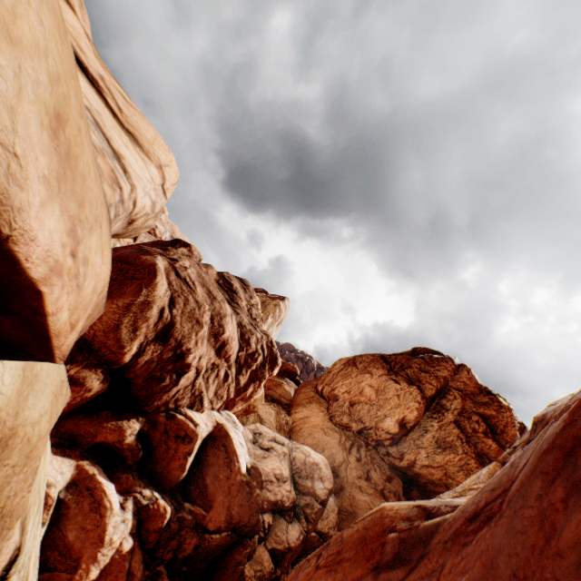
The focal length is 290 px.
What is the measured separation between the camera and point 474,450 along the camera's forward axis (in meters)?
27.1

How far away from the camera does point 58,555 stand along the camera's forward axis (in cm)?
1033

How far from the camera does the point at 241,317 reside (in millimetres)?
22594

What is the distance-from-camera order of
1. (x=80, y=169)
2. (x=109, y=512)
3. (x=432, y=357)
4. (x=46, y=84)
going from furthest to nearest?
(x=432, y=357), (x=109, y=512), (x=80, y=169), (x=46, y=84)

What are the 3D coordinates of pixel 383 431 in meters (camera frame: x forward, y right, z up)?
(30.55, 9.78, -14.84)

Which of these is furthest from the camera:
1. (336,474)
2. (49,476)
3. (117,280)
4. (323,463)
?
(336,474)

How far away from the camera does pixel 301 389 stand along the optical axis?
1608 inches

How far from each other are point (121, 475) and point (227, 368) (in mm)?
8403

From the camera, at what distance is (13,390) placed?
2.95 metres

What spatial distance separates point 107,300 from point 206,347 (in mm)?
6032

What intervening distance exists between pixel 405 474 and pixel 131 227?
131 ft

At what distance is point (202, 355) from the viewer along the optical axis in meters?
17.2

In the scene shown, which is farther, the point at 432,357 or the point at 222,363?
the point at 432,357

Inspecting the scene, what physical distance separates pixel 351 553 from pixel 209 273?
20053 mm

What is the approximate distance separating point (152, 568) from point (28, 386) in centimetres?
1438

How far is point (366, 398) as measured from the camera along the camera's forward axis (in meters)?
33.8

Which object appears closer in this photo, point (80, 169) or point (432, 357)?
point (80, 169)

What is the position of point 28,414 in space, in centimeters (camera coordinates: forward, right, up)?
(323, -291, -138)

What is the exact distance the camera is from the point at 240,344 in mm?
21328

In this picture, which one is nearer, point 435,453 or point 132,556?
point 132,556

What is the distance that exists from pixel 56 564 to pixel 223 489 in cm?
687

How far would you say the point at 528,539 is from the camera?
8.33 feet

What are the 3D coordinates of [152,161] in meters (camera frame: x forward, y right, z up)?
(5.10, -2.42, 2.27)
